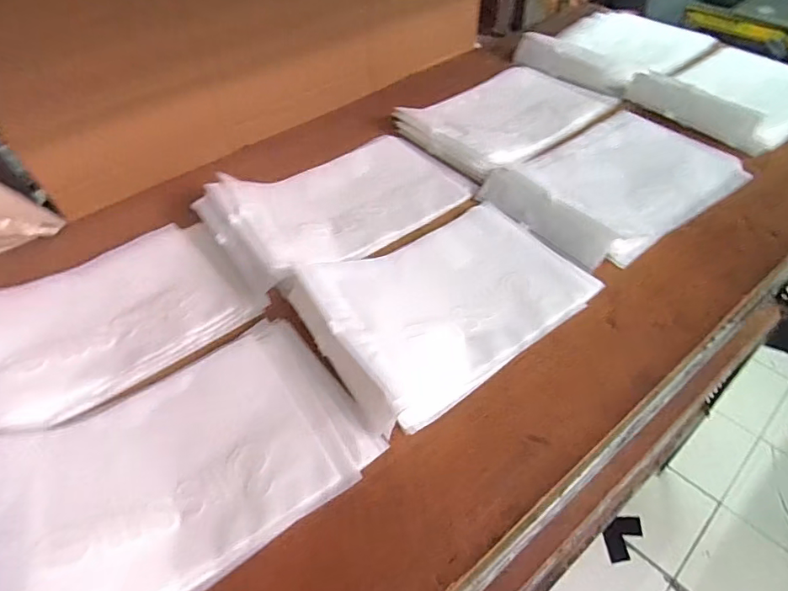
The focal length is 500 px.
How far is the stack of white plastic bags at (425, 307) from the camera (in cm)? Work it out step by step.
Endpoints: (370, 427), (598, 280)
Actual span ~ 25.8 cm
Span in pixels = sqrt((598 - 370)**2 + (427 - 280)**2) = 271 px
Distance from the camera = focal length * actual span / span in pixels = 500 * 25.8 / 271 = 47.6 cm
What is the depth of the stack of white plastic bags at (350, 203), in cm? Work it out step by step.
Endpoints: (215, 239), (442, 163)
Actual span ~ 27.6 cm
Span in pixels = sqrt((442 - 215)**2 + (239 - 163)**2) = 239 px
Distance from the camera = focal length * actual span / span in pixels = 500 * 27.6 / 239 = 57.7 cm
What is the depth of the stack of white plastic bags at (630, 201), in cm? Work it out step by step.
Endpoints: (479, 200), (749, 174)
Actual span ~ 32.0 cm
Span in pixels = sqrt((749 - 479)**2 + (200 - 174)**2) = 271 px
Distance from the camera = focal length * actual span / span in pixels = 500 * 32.0 / 271 = 59.0 cm
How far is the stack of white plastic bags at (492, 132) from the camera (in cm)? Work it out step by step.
Endpoints: (437, 159), (613, 97)
Actual span ~ 26.4 cm
Span in pixels = sqrt((613 - 437)**2 + (159 - 97)**2) = 187 px
Distance from the camera = focal length * actual span / span in pixels = 500 * 26.4 / 187 = 70.6 cm
